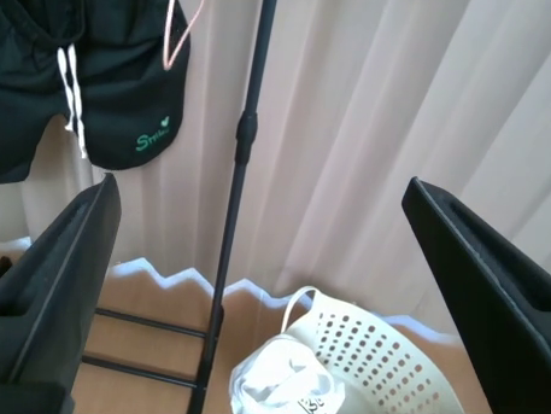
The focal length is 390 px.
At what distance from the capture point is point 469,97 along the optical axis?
0.868 meters

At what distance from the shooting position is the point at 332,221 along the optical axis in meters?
1.154

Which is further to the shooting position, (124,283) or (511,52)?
(124,283)

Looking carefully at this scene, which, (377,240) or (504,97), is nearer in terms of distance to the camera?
(504,97)

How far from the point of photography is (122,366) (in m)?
1.103

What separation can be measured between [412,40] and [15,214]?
1293mm

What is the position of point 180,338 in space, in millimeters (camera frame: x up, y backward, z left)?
(-428, -1223, 310)

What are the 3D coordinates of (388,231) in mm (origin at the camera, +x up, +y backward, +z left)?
(-71, -1158, -324)

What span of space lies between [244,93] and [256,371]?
624mm

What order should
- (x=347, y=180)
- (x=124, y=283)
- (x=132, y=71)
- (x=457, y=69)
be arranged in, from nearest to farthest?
(x=132, y=71)
(x=457, y=69)
(x=347, y=180)
(x=124, y=283)

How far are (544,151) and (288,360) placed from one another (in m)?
0.750

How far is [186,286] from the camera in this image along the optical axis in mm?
1394

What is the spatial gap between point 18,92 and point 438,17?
756 millimetres

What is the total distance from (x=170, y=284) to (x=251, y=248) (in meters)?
0.345

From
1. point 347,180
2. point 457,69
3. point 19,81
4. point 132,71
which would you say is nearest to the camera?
point 19,81

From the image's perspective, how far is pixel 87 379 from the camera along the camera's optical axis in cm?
105.1

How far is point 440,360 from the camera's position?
1.429 meters

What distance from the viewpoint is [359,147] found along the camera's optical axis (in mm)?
982

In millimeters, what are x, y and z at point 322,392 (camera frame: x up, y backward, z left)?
(-394, -825, -98)

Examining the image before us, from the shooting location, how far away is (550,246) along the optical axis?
114.7cm

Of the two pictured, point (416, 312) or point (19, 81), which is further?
point (416, 312)

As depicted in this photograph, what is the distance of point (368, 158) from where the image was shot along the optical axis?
3.280 feet

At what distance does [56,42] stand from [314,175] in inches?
27.18
